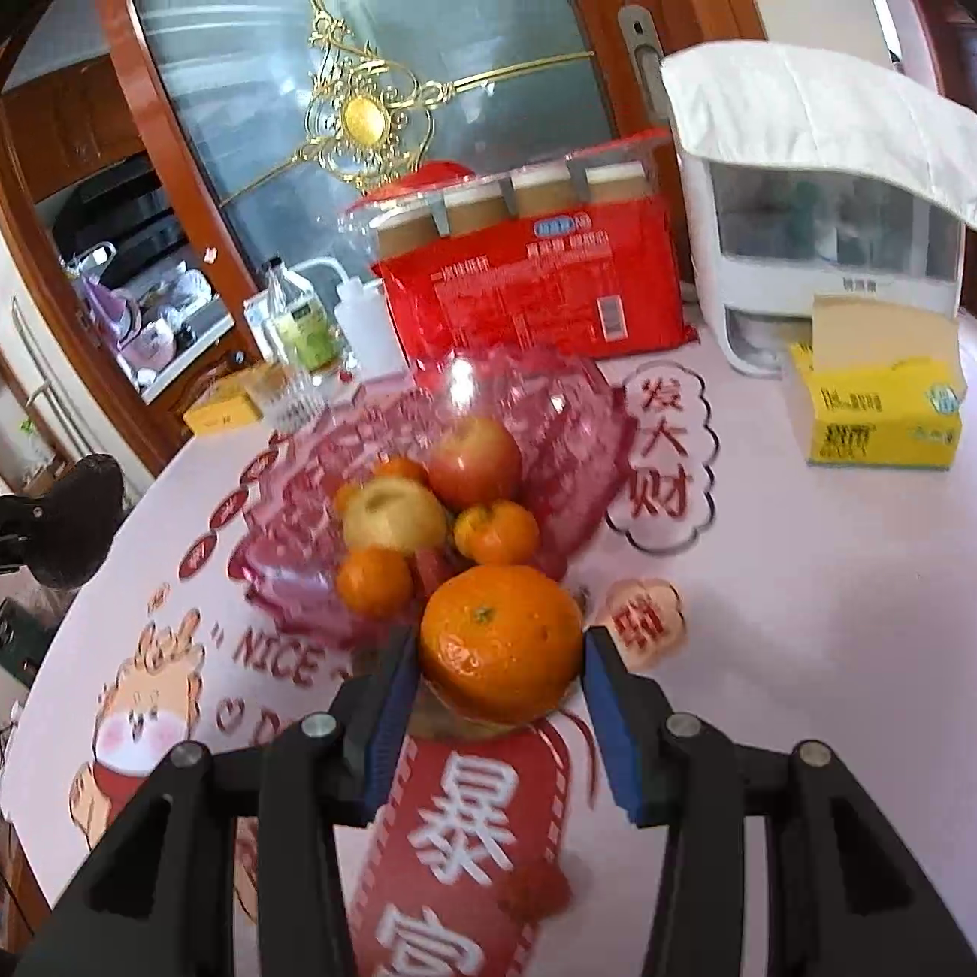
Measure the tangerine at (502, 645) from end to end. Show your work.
Actual size ≈ 4.1 cm
Edges: (420, 645), (582, 645)
Size in the image = 582 − 420 = 162 px
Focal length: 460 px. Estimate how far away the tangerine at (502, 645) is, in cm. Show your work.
Depth = focal length × actual size ÷ size in the image = 460 × 4.1 ÷ 162 = 11.6 cm
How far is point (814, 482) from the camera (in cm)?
26.3
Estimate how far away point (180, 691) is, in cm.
29.5
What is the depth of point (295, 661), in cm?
28.8
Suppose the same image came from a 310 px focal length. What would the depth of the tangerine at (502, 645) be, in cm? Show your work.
Depth = focal length × actual size ÷ size in the image = 310 × 4.1 ÷ 162 = 7.8 cm
